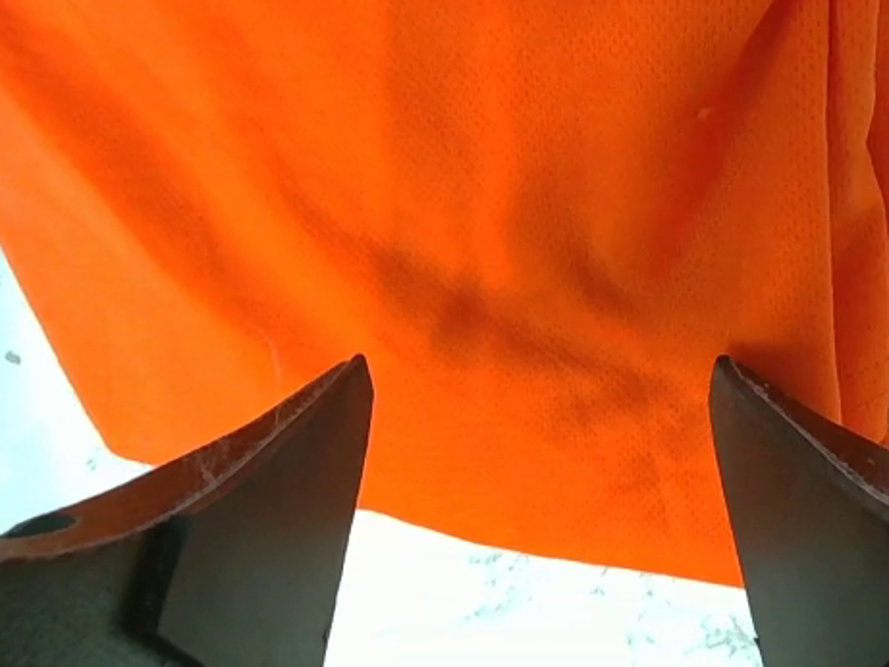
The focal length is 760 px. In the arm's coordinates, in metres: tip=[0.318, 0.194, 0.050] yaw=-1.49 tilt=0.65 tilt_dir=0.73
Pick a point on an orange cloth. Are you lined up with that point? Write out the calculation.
Orange cloth: pixel (456, 122)
Going straight down, the gripper lands at: (560, 359)
Gap right in the picture ≈ -0.021 m
Gap up in the picture ≈ 0.049 m
Picture right, in the arm's axes = (cos(yaw), sin(yaw)) = (cos(-1.49), sin(-1.49)) = (0.081, -0.997)
Picture up, in the arm's axes = (-sin(yaw), cos(yaw)) = (0.997, 0.081)
Move = gap right × picture right + gap up × picture up = -0.021 × (0.081, -0.997) + 0.049 × (0.997, 0.081) = (0.047, 0.025) m
Target = tip + move = (0.318, 0.194) + (0.047, 0.025) = (0.365, 0.219) m
Length of the move = √(0.047² + 0.025²) = 0.053 m
Lined up (within 0.02 m)? 0.053 ≥ 0.02, so no
